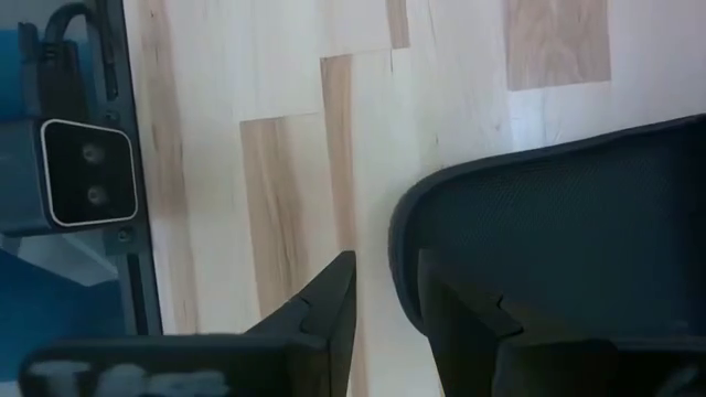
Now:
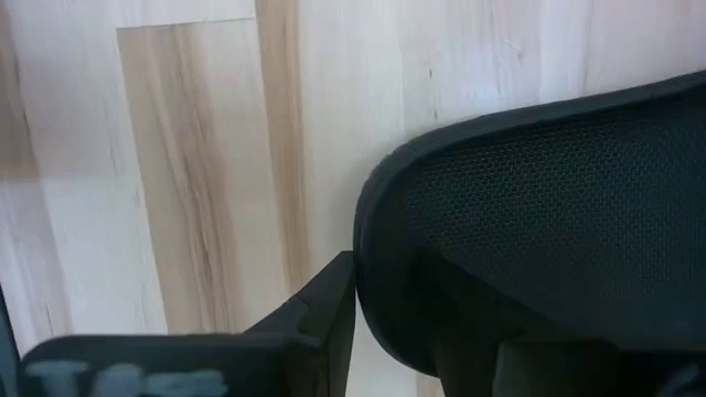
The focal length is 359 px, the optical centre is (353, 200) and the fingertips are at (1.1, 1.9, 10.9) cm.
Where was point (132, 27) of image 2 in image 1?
[249, 120]
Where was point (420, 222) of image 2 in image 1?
[437, 236]
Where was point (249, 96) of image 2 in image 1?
[319, 160]
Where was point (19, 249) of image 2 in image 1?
[171, 262]
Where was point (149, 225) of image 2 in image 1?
[252, 243]
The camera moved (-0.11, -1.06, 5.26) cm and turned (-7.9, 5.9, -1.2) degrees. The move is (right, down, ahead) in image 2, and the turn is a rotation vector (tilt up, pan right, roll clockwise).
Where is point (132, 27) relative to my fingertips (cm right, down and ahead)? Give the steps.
Match in image 1: (249, 120)
Lens distortion: small
Without the rotation = (249, 120) rotated by (7.9, -5.9, 1.2) degrees = (204, 59)
Shift in x = 204 - 132 = 72 px
Pixels from centre = 204 - 353 = -149 px
Depth = (focal length * move right - pixels from centre * move ahead) / shift = (359 * (-0.11) - (-149) * 5.26) / 72 = (-39.49 - (-783.74)) / 72 = 744.25 / 72 = 10.3 cm
Right of the camera = (x - centre x) * depth / focal length = (132 - 353) * 10.3 / 359 = -6.3 cm
Down from the camera = (y - centre y) * depth / focal length = (27 - 200) * 10.3 / 359 = -5.0 cm
From the fingertips = (right, down, depth) - fingertips = (-6.3, -5.0, 10.3) - (1.1, 1.9, 10.9) = (-7.4, -6.9, -0.6) cm
Is that point where the fingertips would close? no
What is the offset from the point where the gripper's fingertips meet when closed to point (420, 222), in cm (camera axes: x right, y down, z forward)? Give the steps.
Match in image 1: (437, 236)
Lens distortion: small
Without the rotation = (437, 236) rotated by (7.9, -5.9, 1.2) degrees = (398, 187)
Shift in y = 187 - 222 = -35 px
Pixels from centre = 187 - 200 = -13 px
Depth = (focal length * move down - pixels from centre * move ahead) / shift = (359 * (-1.06) - (-13) * 5.26) / (-35) = (-380.54 - (-68.38)) / (-35) = -312.16 / (-35) = 8.9 cm
Right of the camera = (x - centre x) * depth / focal length = (420 - 353) * 8.9 / 359 = 1.7 cm
Down from the camera = (y - centre y) * depth / focal length = (222 - 200) * 8.9 / 359 = 0.5 cm
From the fingertips = (right, down, depth) - fingertips = (1.7, 0.5, 8.9) - (1.1, 1.9, 10.9) = (0.6, -1.4, -2.0) cm
Is that point where the fingertips would close? no
